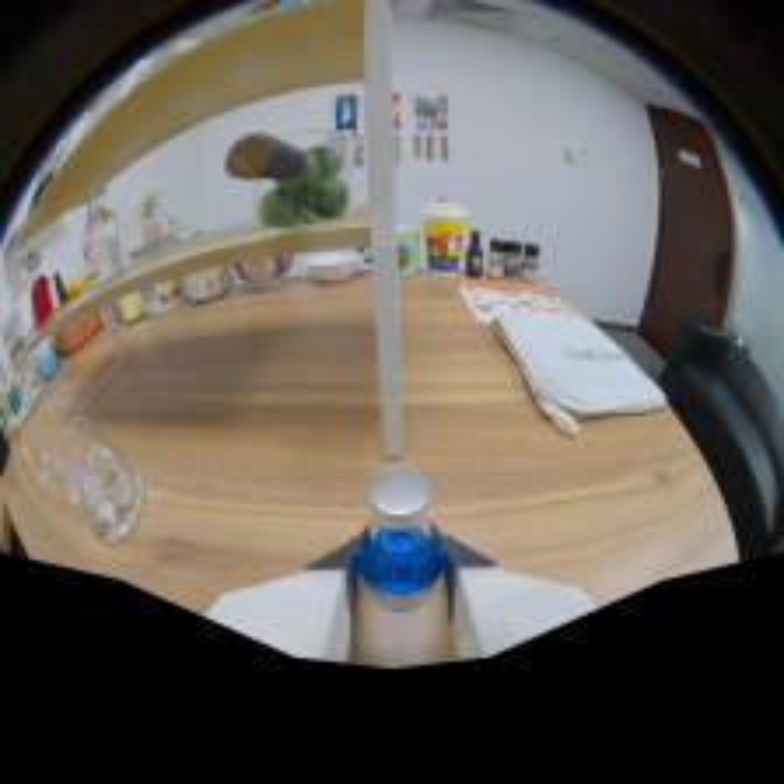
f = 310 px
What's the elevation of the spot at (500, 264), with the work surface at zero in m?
It's 0.035 m up.
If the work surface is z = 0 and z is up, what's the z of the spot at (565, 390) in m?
It's 0.019 m up.
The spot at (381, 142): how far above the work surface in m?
It's 0.201 m up.
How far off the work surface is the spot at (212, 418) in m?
It's 0.000 m up.
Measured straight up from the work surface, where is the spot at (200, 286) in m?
Its height is 0.042 m.
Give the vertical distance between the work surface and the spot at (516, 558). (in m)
It's 0.000 m up.
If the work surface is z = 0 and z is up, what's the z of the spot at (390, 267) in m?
It's 0.140 m up.
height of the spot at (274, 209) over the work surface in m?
It's 0.173 m up.
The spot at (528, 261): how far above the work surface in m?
Its height is 0.048 m.
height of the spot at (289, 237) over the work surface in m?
It's 0.158 m up.
